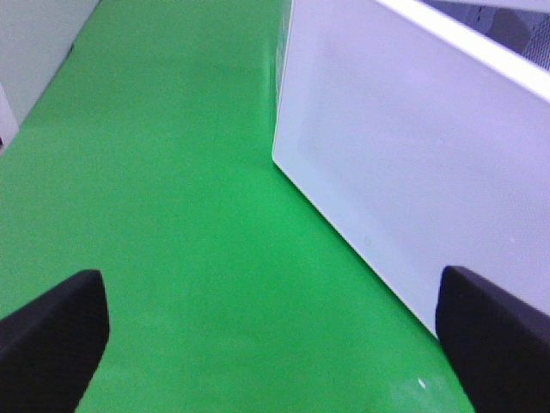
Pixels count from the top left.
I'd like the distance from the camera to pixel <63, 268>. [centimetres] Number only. 42.7
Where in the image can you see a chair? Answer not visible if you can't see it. not visible
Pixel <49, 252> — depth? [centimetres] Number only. 43.9
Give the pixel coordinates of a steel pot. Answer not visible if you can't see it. not visible
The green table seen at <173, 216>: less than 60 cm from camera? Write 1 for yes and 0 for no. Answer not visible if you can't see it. 1
